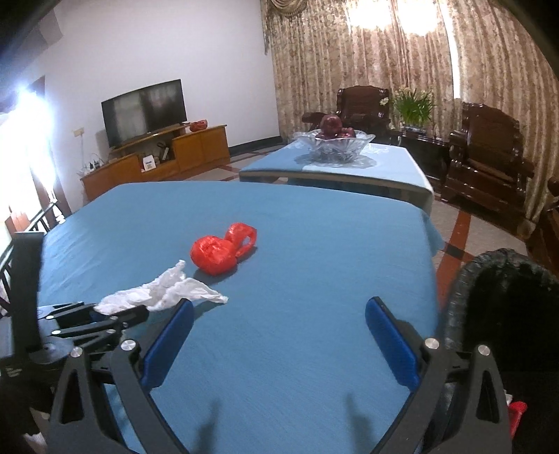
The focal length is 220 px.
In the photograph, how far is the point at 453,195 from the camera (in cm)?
134.7

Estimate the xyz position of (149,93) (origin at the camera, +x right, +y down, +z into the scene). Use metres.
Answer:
(-1.697, -1.875, 1.927)

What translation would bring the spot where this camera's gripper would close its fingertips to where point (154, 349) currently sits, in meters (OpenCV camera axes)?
(-0.050, 0.007, -0.064)

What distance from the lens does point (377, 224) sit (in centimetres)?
32.4

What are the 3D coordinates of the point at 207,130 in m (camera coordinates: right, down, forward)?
(-0.987, -1.471, 2.557)

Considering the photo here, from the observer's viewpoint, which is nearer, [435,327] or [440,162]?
[435,327]

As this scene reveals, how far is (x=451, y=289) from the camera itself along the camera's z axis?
0.530 feet

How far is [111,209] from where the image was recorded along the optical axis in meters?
0.571

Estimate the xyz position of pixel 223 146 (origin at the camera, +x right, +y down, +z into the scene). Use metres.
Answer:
(-0.805, -1.318, 2.812)

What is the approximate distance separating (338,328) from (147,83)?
10.977 feet

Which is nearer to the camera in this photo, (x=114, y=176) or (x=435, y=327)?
(x=435, y=327)

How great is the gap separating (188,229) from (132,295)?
206 millimetres

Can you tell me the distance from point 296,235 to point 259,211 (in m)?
0.109

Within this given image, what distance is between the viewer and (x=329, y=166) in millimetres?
589

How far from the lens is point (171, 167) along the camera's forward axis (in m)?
2.419

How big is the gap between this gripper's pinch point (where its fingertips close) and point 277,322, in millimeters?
83

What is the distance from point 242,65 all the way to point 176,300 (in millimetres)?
3957

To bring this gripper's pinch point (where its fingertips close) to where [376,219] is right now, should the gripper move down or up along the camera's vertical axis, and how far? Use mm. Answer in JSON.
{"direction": "up", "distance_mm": 67}

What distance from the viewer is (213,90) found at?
2636mm

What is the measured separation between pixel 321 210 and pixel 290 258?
138 mm

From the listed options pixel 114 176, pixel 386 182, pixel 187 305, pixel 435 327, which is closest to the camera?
pixel 187 305

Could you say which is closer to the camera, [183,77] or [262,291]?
[262,291]

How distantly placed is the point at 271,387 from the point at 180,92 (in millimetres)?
3207

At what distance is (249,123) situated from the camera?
10.909ft

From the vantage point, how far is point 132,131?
201.1 cm

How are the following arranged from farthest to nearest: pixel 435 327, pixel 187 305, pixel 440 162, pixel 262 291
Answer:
pixel 440 162 > pixel 262 291 > pixel 435 327 > pixel 187 305

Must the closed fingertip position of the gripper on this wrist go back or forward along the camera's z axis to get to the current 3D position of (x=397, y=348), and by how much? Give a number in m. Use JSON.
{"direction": "back", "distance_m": 0.059}
